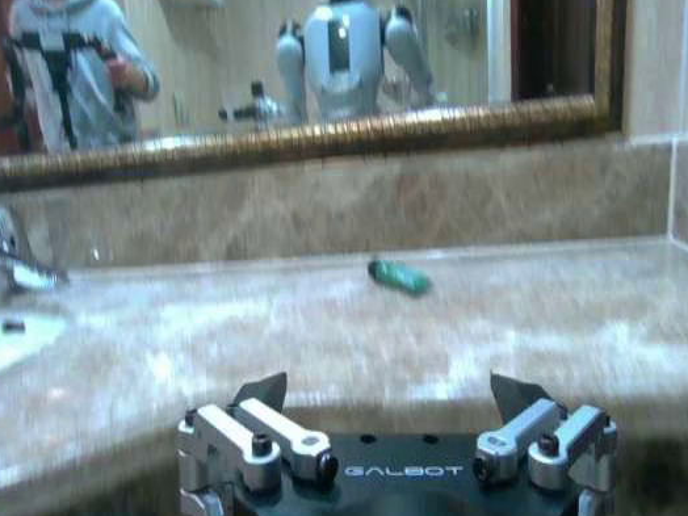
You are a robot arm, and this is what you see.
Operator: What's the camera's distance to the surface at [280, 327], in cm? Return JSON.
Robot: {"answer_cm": 53.0}
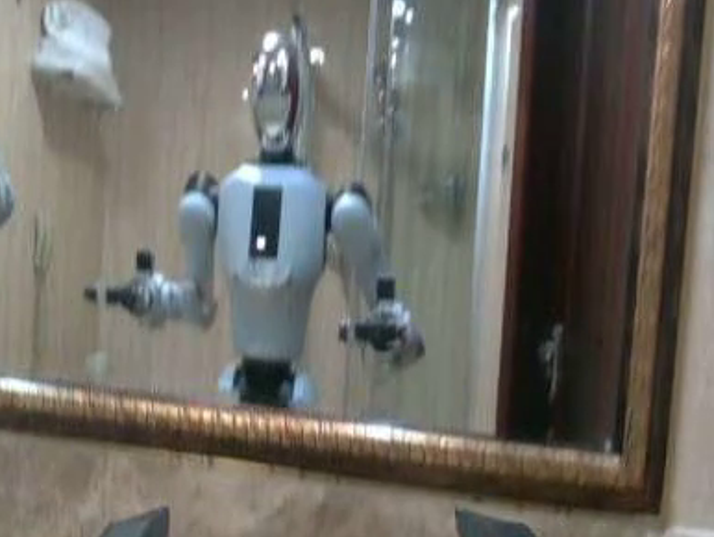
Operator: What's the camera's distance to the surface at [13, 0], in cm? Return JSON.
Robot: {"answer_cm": 211.7}
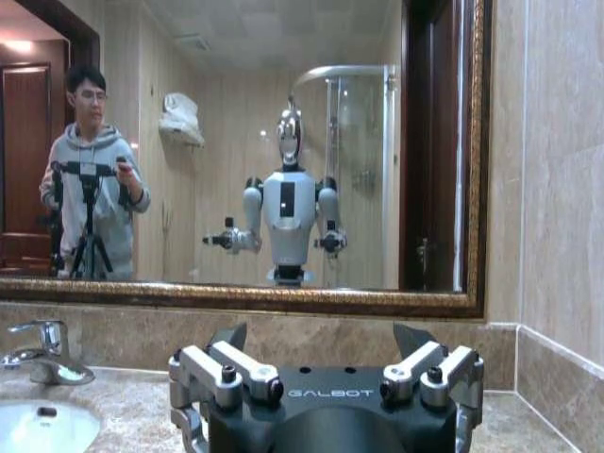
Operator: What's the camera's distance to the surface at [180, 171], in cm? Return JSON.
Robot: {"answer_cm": 265.6}
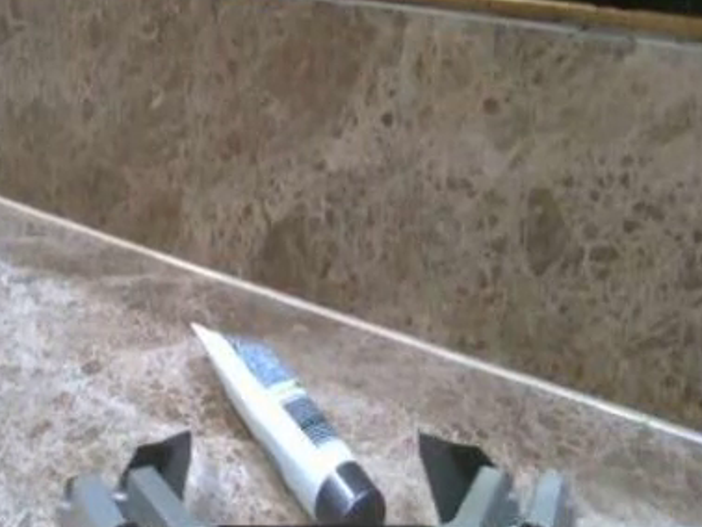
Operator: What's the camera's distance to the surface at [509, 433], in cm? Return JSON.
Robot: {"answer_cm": 26.8}
